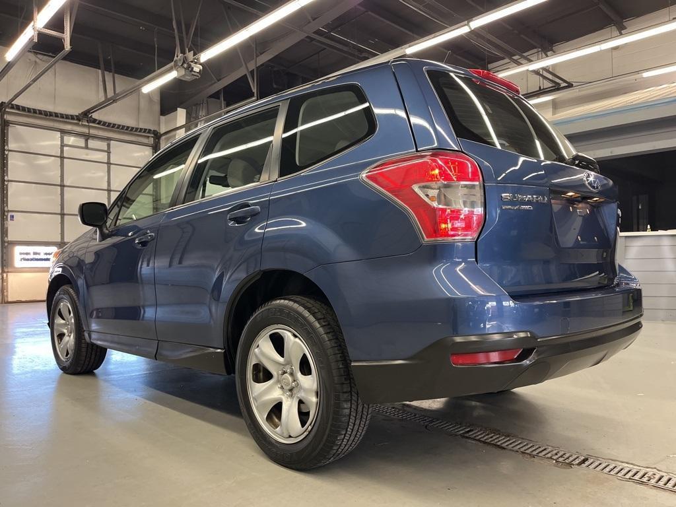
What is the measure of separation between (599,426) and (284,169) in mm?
2093

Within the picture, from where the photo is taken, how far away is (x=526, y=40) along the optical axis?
12953mm

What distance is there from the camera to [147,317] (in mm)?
2895

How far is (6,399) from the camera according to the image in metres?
3.24

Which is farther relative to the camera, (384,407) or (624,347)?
(384,407)

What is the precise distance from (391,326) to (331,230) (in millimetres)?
429

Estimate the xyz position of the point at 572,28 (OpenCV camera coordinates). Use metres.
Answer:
(5.94, -5.69, 12.78)

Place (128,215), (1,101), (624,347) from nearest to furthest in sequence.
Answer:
(624,347)
(128,215)
(1,101)

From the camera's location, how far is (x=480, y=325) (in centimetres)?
159

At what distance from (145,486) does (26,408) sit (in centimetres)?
155

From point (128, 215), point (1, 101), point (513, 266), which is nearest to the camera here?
point (513, 266)

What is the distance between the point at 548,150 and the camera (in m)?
2.16

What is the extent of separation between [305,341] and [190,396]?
1.68m

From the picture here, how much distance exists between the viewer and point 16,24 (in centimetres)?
1190

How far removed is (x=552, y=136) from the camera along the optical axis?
233 centimetres

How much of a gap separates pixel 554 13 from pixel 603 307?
39.9ft

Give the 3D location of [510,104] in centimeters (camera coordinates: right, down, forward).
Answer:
(78, -67, 227)

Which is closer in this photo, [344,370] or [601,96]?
[344,370]

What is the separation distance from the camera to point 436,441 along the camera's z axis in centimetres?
242

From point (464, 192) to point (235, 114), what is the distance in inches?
61.4

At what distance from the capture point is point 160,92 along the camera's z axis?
15.4 m

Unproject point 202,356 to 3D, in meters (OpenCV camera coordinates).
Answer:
(-0.66, 0.50, 2.46)
